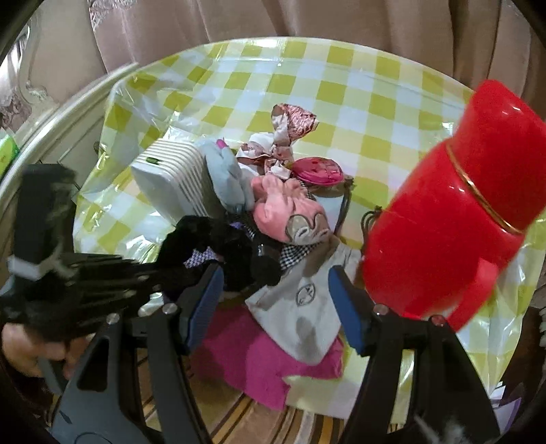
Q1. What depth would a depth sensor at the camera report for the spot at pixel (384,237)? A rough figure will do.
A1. About 168 mm

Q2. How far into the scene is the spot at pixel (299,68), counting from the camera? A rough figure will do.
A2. About 393 mm

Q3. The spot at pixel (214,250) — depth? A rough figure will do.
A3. About 180 mm

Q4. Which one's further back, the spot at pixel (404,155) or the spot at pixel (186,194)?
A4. The spot at pixel (404,155)

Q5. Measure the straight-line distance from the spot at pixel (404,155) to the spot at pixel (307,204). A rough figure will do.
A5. About 254 mm

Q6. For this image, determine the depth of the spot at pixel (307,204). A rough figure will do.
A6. About 202 mm

